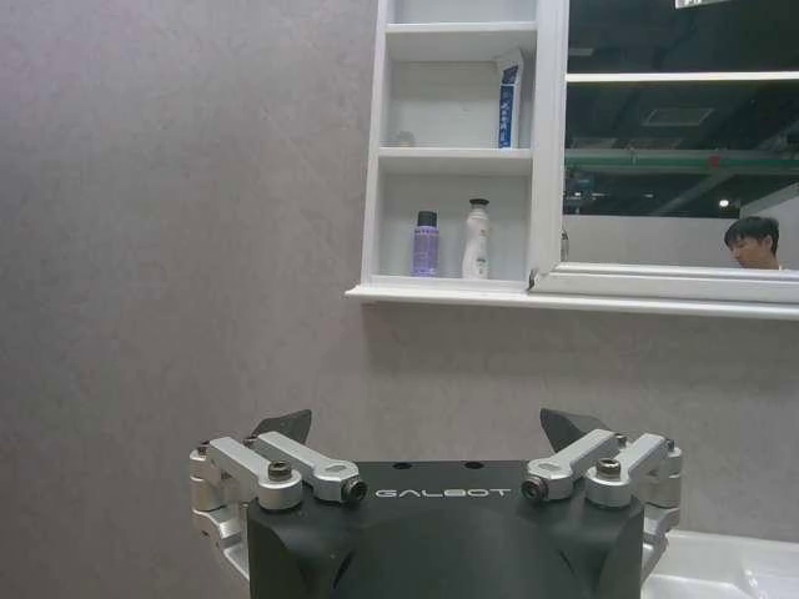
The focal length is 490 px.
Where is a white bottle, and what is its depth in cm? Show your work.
Pixel: (476, 252)
Edge pixels: (475, 199), (475, 278)
Apparent size = 278 − 199 = 79 px
Physical size ≈ 14.0 cm
Distance from the camera = focal length × physical size / apparent size = 490 × 14.0 / 79 = 86.8 cm
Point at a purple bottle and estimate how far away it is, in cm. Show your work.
Pixel: (426, 233)
Edge pixels: (424, 276), (427, 211)
Apparent size = √((427 − 424)² + (276 − 211)²) = 65 px
Physical size ≈ 11.5 cm
Distance from the camera = focal length × physical size / apparent size = 490 × 11.5 / 65 = 86.7 cm
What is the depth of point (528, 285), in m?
0.774
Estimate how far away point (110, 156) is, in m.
1.011
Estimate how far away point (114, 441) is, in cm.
97.4
